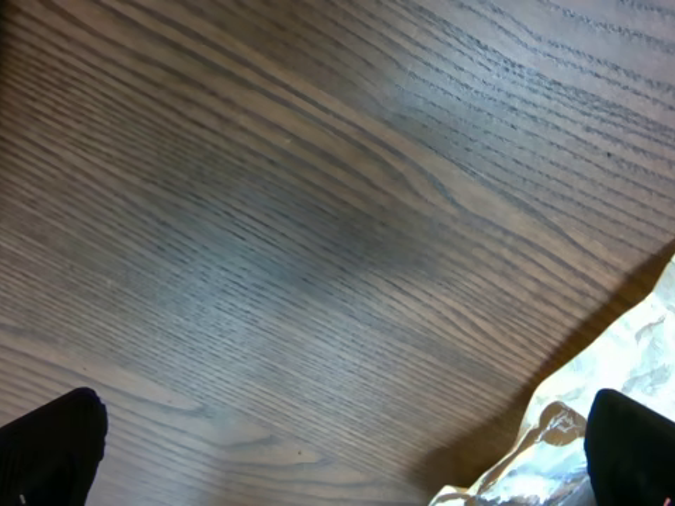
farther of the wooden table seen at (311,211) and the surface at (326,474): the surface at (326,474)
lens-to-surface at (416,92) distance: 17 cm
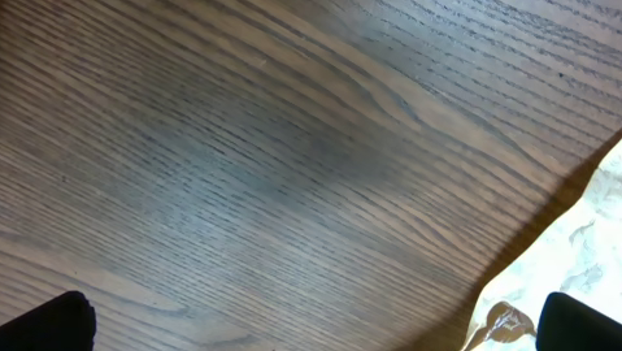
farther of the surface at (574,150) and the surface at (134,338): the surface at (134,338)
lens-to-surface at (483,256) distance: 21 cm
